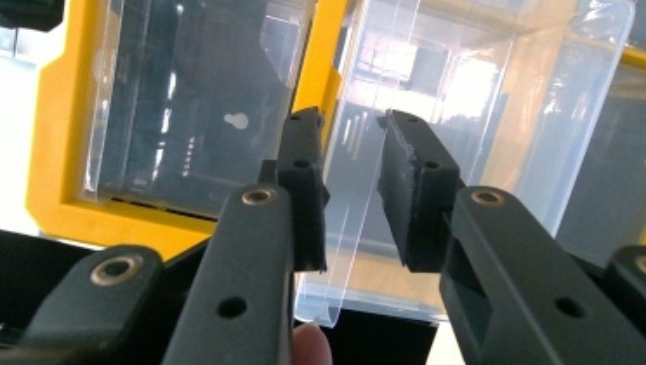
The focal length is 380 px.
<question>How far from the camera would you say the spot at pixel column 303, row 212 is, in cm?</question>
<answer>Approximately 8.7 centimeters.</answer>
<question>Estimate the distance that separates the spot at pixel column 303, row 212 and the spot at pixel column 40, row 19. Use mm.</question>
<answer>Estimated: 1756 millimeters.</answer>
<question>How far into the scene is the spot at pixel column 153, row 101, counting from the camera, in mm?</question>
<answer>164 millimeters, roughly.</answer>
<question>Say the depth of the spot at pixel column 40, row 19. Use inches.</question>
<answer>54.2 inches.</answer>
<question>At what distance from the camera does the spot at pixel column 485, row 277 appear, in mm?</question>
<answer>66 millimeters or so.</answer>
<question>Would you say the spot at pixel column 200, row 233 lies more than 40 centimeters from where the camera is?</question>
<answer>no</answer>
